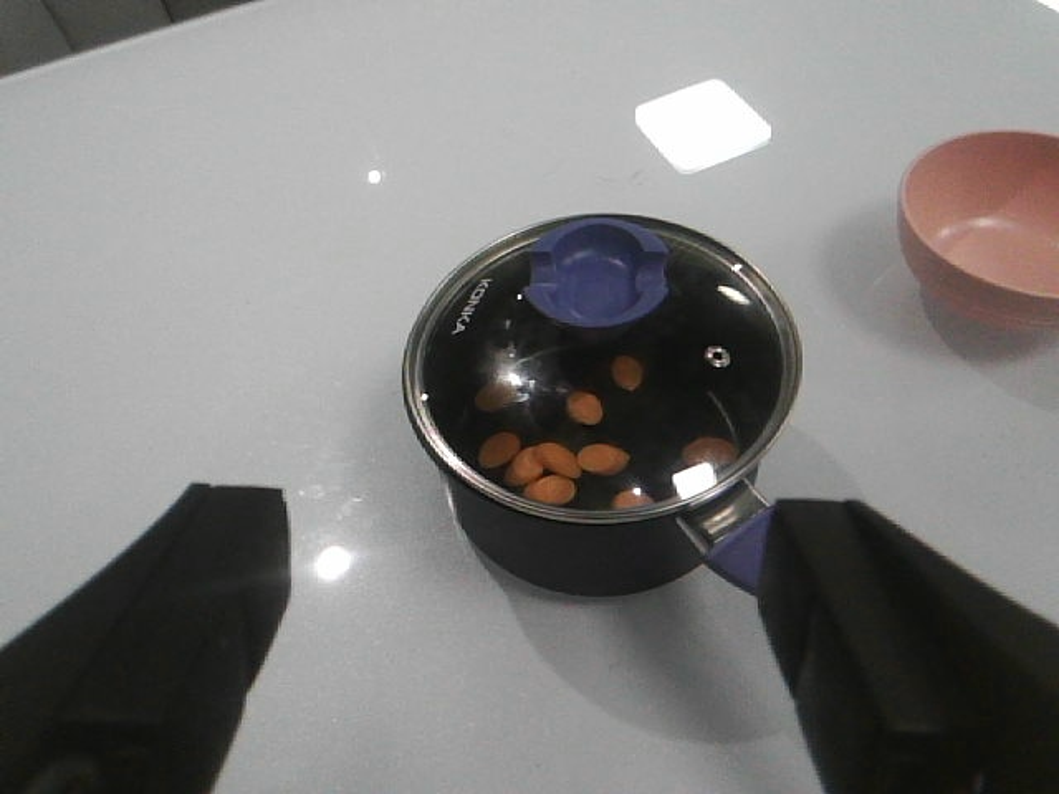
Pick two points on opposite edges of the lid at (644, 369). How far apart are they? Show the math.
True span ≈ 17.1 cm
Edge pixels: (406, 369), (798, 369)
Span in the image = 798 - 406 = 392 px
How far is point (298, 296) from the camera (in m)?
0.53
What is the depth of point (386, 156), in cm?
61.6
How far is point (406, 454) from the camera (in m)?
0.45
